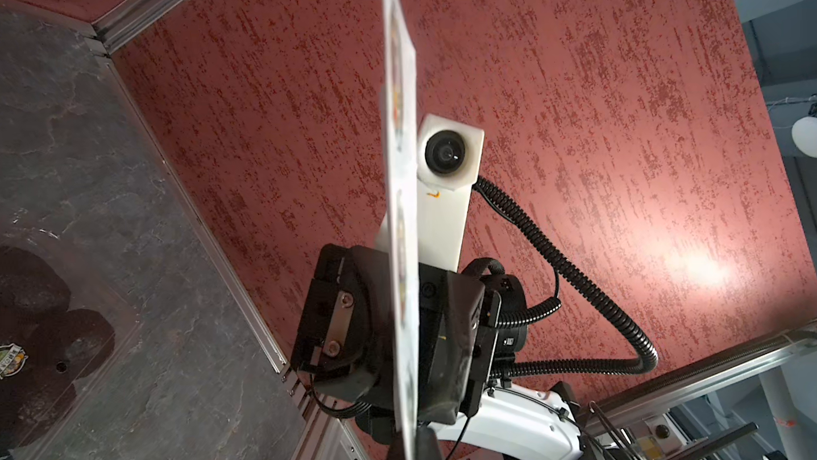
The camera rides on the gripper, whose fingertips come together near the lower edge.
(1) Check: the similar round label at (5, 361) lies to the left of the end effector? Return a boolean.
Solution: true
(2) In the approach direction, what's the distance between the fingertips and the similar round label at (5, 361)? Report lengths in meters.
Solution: About 0.145 m, forward only.
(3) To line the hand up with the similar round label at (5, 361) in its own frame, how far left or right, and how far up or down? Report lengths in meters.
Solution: Move 0.294 m left and 0.115 m down.
